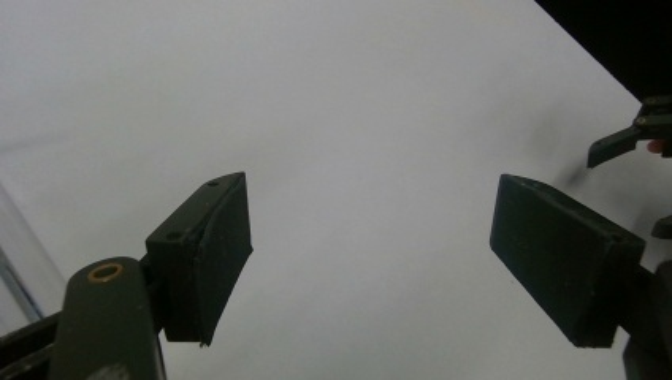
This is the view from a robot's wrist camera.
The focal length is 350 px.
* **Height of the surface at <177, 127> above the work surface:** 0 cm.
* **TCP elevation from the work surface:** 11 cm.
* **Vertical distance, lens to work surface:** 21 cm.
